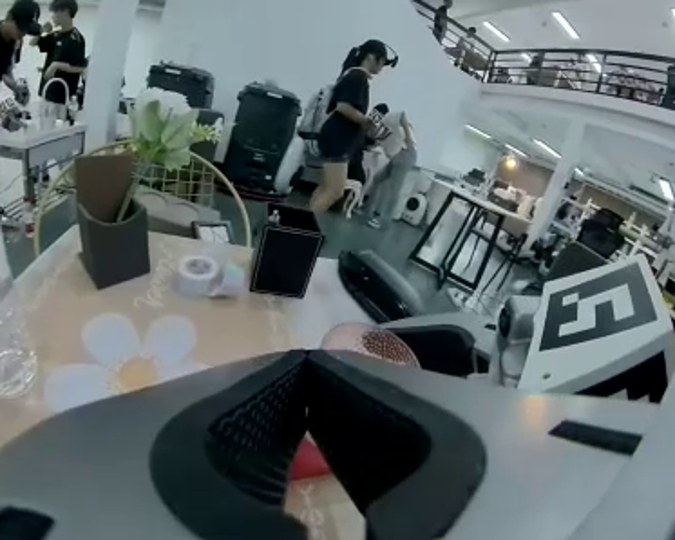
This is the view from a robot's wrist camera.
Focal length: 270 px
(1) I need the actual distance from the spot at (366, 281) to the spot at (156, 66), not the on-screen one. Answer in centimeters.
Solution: 240 centimeters.
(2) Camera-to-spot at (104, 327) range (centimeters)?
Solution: 25 centimeters.
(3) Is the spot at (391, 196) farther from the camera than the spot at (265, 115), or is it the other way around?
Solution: The spot at (391, 196).
